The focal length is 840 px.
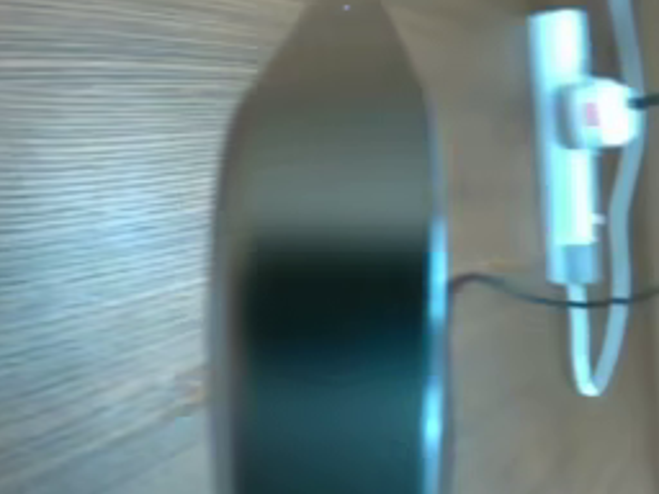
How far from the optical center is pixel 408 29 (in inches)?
16.73

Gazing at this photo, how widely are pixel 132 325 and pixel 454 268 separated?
24.4 centimetres

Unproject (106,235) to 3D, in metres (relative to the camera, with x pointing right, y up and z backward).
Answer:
(-0.065, 0.003, -0.244)

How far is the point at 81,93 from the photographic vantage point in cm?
23.9

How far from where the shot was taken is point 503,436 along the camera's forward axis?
516 mm

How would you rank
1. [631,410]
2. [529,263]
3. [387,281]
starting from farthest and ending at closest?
[631,410] > [529,263] > [387,281]

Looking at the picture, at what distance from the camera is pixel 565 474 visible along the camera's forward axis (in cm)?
62.8

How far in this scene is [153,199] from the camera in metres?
0.261

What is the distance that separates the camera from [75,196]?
0.770ft

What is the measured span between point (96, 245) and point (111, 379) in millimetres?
39

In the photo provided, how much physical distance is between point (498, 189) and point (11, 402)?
37.1cm

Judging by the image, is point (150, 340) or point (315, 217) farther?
point (150, 340)

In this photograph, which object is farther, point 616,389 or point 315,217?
point 616,389

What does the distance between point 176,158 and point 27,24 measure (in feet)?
0.210

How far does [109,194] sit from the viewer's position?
0.246m

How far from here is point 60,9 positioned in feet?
0.770

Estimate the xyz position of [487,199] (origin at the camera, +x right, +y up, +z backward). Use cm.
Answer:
(9.6, 2.9, -50.6)

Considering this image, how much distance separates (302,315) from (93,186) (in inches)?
7.91

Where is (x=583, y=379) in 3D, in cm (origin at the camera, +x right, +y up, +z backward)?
(20.7, -10.9, -67.8)

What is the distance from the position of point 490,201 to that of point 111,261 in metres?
0.312

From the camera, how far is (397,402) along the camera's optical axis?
0.053m

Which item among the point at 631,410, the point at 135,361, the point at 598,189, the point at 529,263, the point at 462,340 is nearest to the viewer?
the point at 135,361

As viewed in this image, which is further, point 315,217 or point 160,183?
point 160,183
